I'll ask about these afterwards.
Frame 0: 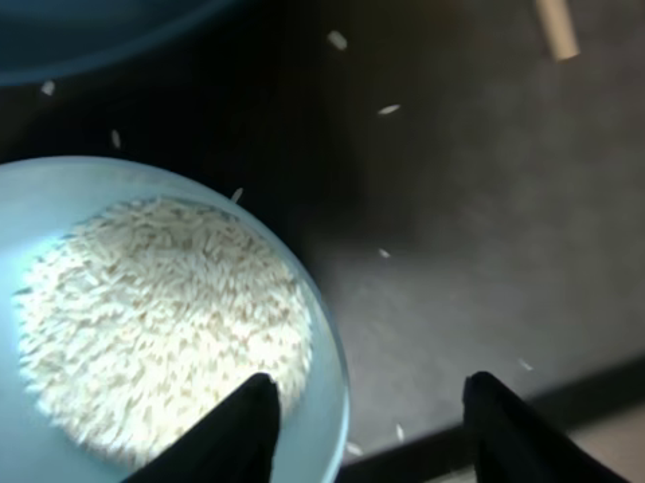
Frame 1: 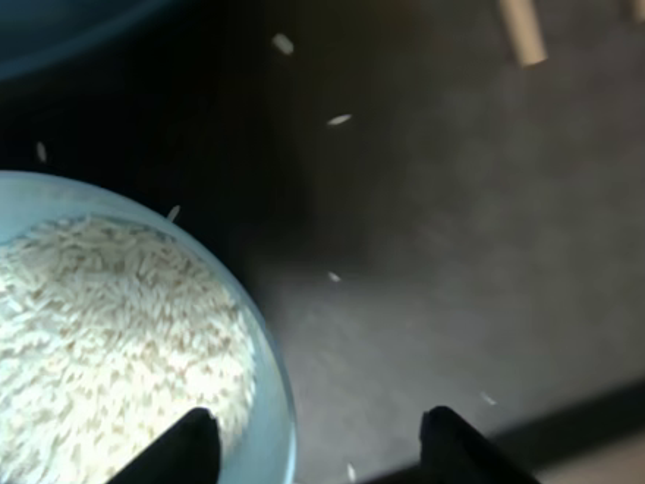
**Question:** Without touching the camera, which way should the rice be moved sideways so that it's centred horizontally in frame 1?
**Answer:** right

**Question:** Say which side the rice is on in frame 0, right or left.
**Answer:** left

